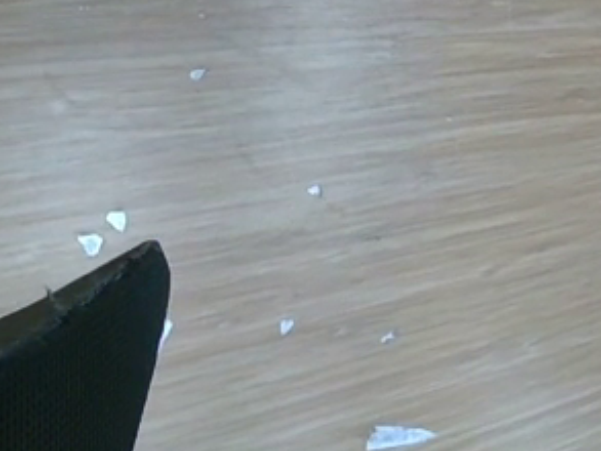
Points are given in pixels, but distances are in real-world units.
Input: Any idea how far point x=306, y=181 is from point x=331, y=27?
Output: About 54 mm
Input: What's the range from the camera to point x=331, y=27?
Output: About 259 mm
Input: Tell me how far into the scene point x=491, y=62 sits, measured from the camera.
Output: About 289 mm
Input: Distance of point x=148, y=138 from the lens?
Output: About 253 mm
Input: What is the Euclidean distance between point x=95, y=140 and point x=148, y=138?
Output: About 15 mm
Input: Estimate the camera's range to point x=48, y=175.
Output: About 247 mm
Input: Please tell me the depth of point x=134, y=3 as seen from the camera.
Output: About 234 mm
